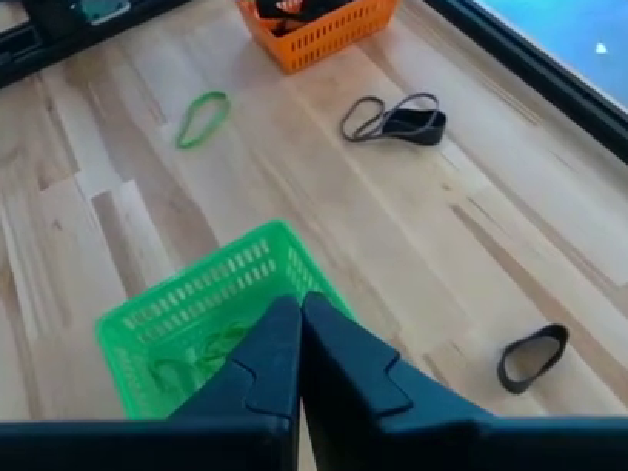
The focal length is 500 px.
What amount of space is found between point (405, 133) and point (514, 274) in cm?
14.6

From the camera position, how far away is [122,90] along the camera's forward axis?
522mm

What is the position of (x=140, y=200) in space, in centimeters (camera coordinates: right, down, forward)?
(-16.0, -3.2, 44.7)

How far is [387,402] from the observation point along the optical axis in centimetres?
6.3

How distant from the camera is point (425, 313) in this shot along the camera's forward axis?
0.378 m

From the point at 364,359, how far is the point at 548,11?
2032 mm

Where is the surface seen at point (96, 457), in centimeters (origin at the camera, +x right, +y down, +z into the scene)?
(-1.5, 1.5, 3.3)

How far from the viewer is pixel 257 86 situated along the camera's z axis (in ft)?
1.666

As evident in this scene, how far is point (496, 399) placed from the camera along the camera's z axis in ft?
1.136

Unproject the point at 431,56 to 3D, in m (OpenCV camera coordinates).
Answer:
(0.115, -0.178, 0.509)

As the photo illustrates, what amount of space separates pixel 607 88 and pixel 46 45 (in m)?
1.590

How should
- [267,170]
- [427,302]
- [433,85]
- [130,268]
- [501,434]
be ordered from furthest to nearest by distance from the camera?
1. [433,85]
2. [267,170]
3. [130,268]
4. [427,302]
5. [501,434]

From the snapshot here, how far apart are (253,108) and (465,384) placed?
31.3 cm

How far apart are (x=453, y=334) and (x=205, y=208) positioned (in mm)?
227

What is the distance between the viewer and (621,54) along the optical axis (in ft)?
5.428

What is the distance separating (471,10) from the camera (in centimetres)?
51.7

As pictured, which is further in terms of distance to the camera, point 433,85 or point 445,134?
point 433,85

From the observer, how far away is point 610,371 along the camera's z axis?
1.151 feet

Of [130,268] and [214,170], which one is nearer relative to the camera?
[130,268]

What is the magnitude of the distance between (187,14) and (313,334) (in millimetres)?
587

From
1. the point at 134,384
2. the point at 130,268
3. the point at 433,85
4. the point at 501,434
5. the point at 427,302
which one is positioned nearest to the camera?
the point at 501,434

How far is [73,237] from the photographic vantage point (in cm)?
43.1

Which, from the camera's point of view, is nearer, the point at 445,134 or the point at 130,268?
the point at 130,268
